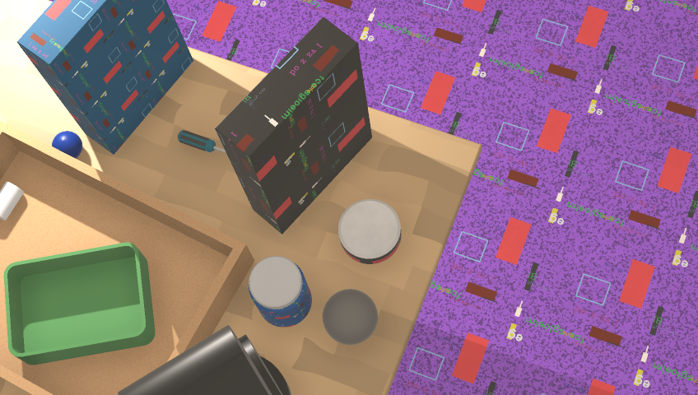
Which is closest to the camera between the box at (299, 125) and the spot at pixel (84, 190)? The box at (299, 125).
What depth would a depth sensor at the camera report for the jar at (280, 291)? Roughly 1.50 m.
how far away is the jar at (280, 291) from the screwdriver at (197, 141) Roughly 0.29 m.
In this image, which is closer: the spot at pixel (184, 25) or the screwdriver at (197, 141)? The screwdriver at (197, 141).
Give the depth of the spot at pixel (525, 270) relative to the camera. Roughly 2.41 m.
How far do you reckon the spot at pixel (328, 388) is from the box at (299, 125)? Roughly 0.37 m.
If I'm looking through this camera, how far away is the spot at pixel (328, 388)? Roughly 1.56 m.
